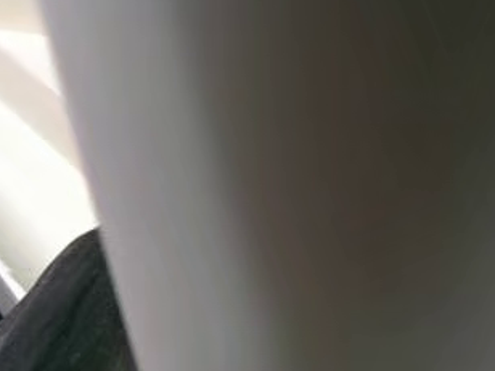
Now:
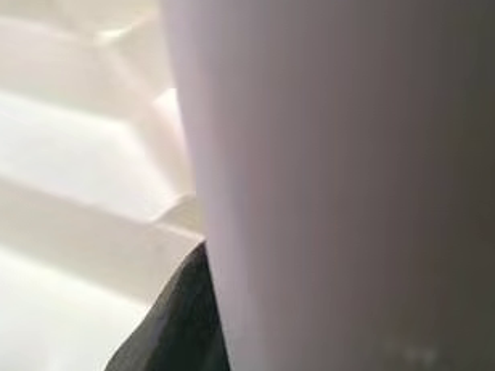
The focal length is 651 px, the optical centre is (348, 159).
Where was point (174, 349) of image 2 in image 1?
on the gripper
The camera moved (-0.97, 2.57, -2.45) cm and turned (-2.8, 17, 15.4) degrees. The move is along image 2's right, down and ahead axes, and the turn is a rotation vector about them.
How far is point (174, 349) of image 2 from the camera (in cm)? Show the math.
Match in image 1: it moves with the camera, so can't triangulate
Depth by eye ≈ 6.2 cm
